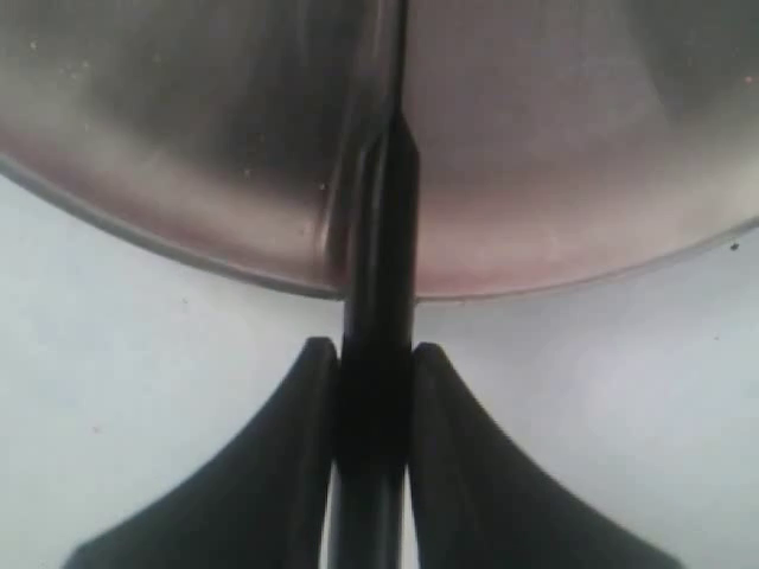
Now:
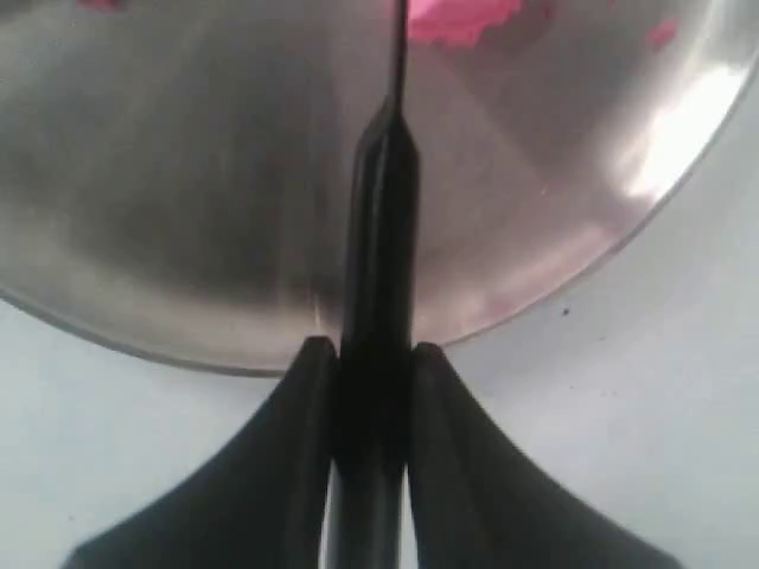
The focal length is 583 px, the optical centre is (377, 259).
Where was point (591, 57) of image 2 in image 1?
out of view
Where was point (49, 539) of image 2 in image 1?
[76, 441]
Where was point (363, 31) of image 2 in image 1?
out of view
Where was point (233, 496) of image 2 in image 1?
on the gripper
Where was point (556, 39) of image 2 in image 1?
out of view
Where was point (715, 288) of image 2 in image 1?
out of view
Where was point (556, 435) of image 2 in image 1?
[679, 384]
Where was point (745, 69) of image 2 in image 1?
out of view
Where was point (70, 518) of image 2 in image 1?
[101, 421]
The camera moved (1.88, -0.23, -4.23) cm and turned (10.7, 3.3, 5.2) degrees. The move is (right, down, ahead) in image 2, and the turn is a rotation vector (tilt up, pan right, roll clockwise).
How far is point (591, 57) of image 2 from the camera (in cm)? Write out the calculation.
Same point in image 1: out of view, so can't triangulate
Estimated depth ≈ 16.8 cm
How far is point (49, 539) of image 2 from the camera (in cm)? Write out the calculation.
Same point in image 1: (76, 441)
Lens distortion: small
Without the rotation = (76, 441) rotated by (-10.7, -3.3, -5.2) degrees = (28, 611)
Shift in y = 611 − 539 = 72 px
Pixels from centre = 611 − 259 = 352 px
Depth = (focal length × move down − pixels from centre × move ahead) ÷ shift = (583 × (-0.23) − 352 × (-4.23)) ÷ 72 = (-134.09 − (-1488.96)) ÷ 72 = 1354.87 ÷ 72 = 18.8 cm
